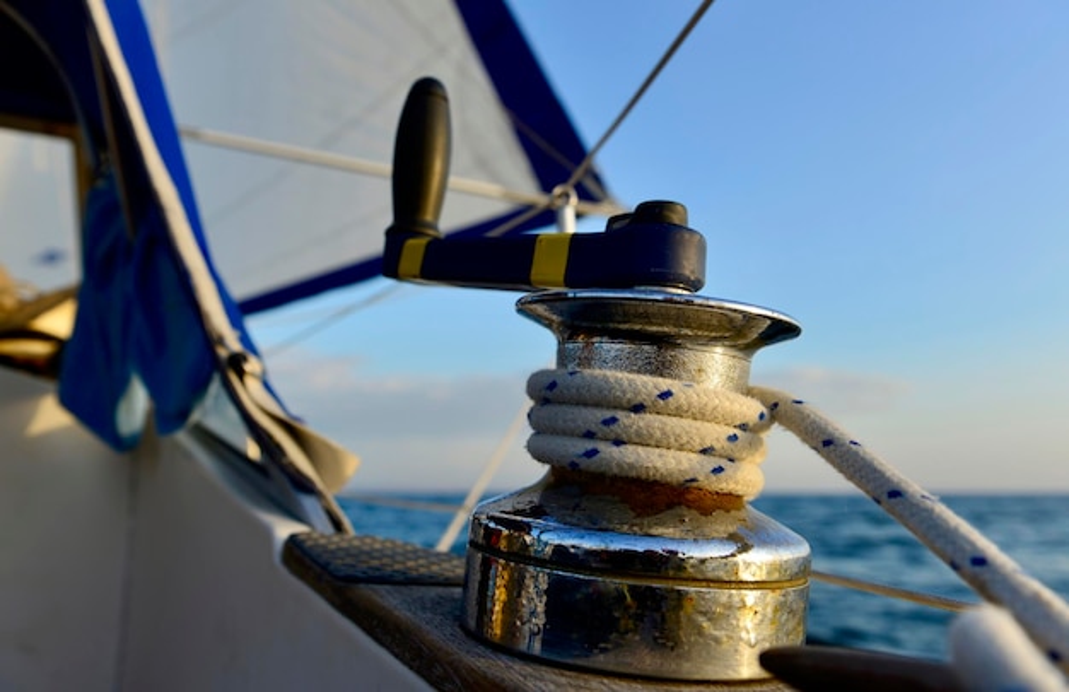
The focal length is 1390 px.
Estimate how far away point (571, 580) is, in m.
0.51
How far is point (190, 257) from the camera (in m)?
0.99
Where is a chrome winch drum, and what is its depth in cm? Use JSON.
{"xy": [634, 537], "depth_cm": 50.7}
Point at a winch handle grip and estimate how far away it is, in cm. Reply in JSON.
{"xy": [420, 161], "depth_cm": 63.6}
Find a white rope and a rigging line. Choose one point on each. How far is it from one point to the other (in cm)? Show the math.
White rope: at (648, 429), depth ≈ 52.1 cm
Rigging line: at (369, 166), depth ≈ 180.3 cm
Gap across the image ≈ 36.8 cm
Depth gap = 180.3 − 52.1 = 128.2 cm
Total distance = √(gap across the image² + depth gap²) = √(36.8² + 128.2²) = 133.4 cm
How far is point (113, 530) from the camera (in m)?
1.25
